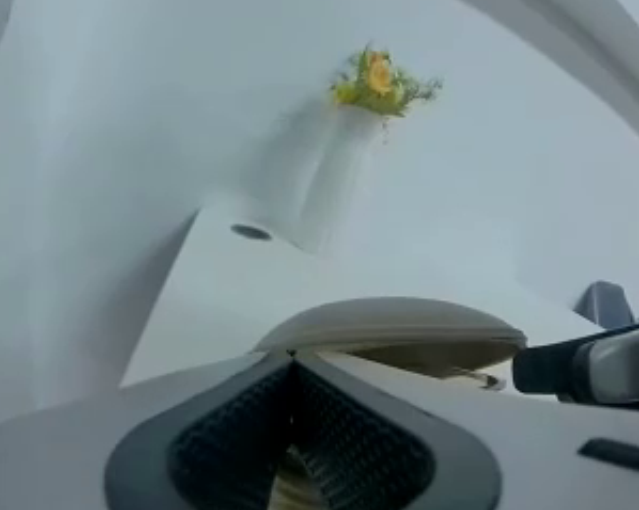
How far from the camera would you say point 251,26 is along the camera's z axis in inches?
18.42

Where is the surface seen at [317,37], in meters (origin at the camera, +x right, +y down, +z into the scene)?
(0.003, -0.397, 0.504)

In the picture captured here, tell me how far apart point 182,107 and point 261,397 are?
0.54m

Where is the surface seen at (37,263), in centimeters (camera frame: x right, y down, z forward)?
(-54.1, 4.1, 50.0)

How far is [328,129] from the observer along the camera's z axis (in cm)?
56.9

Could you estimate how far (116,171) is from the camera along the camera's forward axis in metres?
0.50

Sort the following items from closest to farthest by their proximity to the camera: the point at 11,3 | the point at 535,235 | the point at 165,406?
the point at 165,406
the point at 11,3
the point at 535,235

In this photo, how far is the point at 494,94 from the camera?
2.103 ft

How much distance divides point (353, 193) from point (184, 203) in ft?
1.00

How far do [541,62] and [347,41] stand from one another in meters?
0.54

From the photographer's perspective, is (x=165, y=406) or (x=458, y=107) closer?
(x=165, y=406)

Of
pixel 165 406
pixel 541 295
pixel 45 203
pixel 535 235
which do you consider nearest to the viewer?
pixel 165 406

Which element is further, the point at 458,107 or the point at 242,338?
the point at 458,107

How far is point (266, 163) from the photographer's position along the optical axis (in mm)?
563

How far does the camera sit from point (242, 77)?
19.59 inches

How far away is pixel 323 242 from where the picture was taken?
0.50 metres

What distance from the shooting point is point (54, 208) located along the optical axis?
0.48 meters

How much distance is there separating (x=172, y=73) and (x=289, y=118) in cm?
22.8

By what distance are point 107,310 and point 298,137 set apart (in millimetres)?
513

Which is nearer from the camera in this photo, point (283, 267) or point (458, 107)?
point (283, 267)

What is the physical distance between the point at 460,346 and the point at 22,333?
0.74 metres

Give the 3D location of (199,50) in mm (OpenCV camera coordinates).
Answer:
(-207, -352, 461)

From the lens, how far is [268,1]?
1.501 feet
